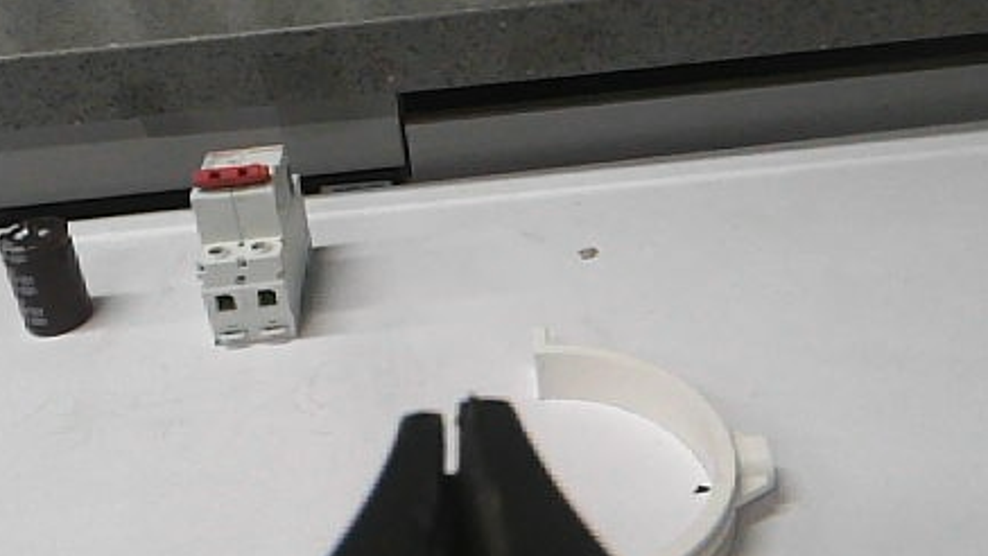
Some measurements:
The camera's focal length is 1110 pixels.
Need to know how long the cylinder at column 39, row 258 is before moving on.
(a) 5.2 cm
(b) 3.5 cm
(a)

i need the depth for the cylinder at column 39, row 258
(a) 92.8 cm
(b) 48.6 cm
(b)

